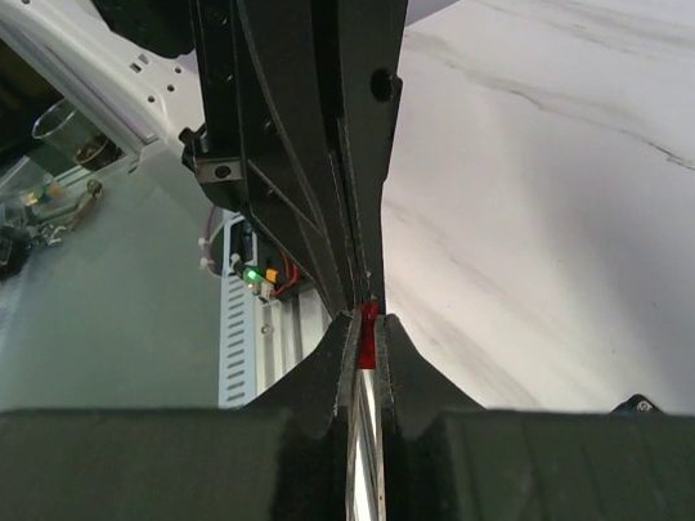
**Question:** The surface at [469, 130] farther than the surface at [542, 272] by? Say it as you would aloud.
**Answer:** Twelve centimetres

**Question:** With the surface at [484, 350] as zero, what's the depth of the surface at [520, 127]? Say it as you would aloud.
**Answer:** Eleven centimetres

**Question:** Could you estimate how far the surface at [538, 335] is from the camera? Say it as you would aloud.
**Answer:** Thirty-six centimetres

**Question:** Let me know the depth of the surface at [102, 265]. Say it as you would aloud.
**Answer:** Sixty-eight centimetres

